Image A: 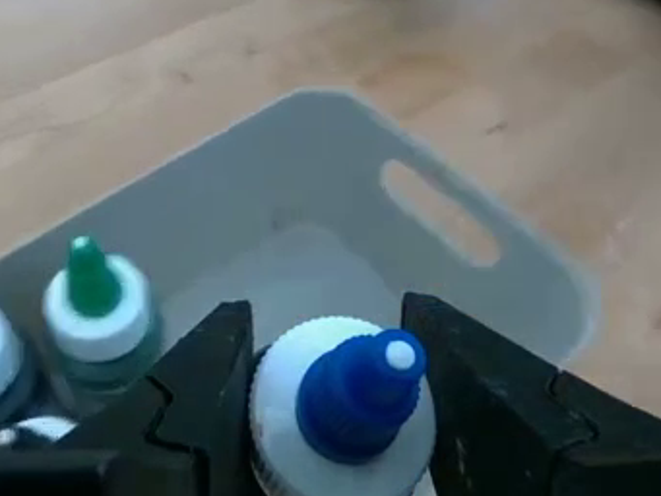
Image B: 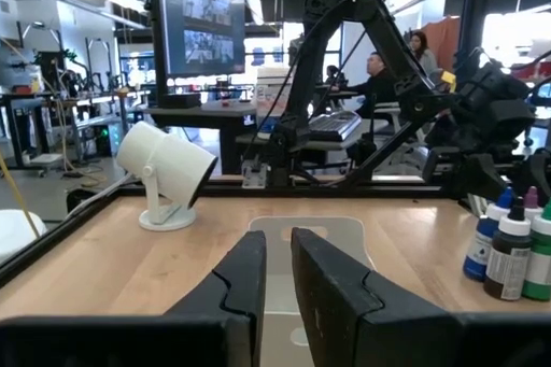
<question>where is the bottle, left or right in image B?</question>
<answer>Right</answer>
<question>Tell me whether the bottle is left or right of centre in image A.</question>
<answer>Left</answer>
